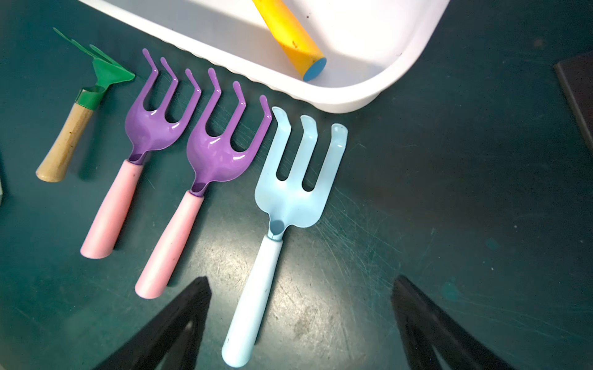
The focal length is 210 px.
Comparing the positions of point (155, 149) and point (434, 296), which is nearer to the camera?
point (434, 296)

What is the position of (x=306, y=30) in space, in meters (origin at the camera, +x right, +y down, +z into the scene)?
(0.011, -0.133, 0.202)

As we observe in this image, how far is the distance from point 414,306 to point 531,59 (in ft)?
0.68

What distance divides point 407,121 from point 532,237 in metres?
0.12

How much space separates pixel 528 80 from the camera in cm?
16.0

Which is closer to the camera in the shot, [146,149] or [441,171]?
[441,171]

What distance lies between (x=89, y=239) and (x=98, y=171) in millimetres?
79

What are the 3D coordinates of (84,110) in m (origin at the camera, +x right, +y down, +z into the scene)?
(-0.246, -0.072, 0.241)

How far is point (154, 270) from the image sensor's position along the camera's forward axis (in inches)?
7.85

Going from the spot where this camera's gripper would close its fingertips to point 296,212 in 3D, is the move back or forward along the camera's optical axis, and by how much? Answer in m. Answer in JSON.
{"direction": "forward", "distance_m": 0.094}

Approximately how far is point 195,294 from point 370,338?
0.15 m

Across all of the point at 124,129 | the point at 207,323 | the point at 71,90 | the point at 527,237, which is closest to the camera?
the point at 527,237

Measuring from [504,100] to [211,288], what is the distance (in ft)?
0.98

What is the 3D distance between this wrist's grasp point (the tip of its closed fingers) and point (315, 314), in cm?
11.0

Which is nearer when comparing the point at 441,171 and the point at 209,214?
the point at 441,171

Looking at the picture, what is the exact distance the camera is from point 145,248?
8.96 inches

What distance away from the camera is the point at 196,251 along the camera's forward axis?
0.700 ft

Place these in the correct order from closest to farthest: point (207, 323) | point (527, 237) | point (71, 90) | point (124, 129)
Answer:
point (527, 237) → point (207, 323) → point (124, 129) → point (71, 90)

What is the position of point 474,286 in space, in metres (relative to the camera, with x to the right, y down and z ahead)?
(0.138, 0.079, 0.159)

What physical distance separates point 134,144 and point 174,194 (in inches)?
2.63

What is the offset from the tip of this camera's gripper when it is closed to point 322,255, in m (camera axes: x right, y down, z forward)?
(0.024, 0.015, 0.091)

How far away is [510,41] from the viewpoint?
16.5 cm

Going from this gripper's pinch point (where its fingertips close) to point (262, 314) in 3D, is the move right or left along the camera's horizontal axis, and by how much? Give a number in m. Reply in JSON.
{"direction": "left", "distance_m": 0.030}

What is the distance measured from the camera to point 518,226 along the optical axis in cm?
15.6

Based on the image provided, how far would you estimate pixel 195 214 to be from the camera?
209 mm

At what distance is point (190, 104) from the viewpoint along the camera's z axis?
222mm

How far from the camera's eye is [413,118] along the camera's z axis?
0.18 metres
